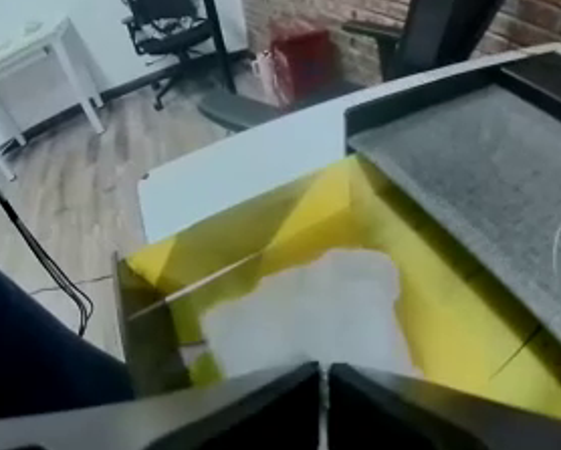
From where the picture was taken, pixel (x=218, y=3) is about 1.918 m away.
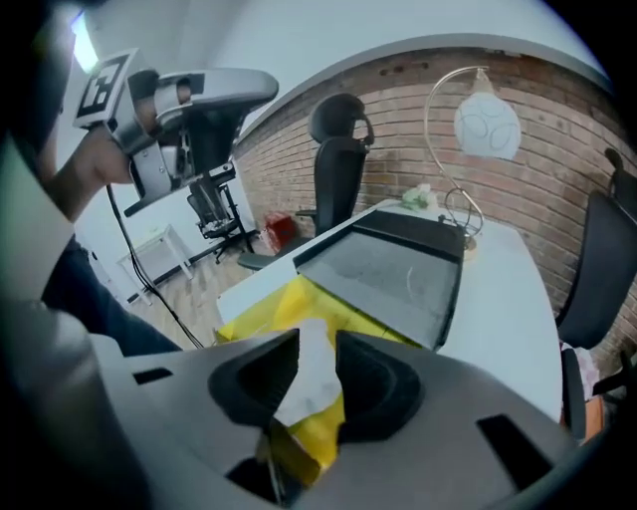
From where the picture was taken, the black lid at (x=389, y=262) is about 0.196 m away.
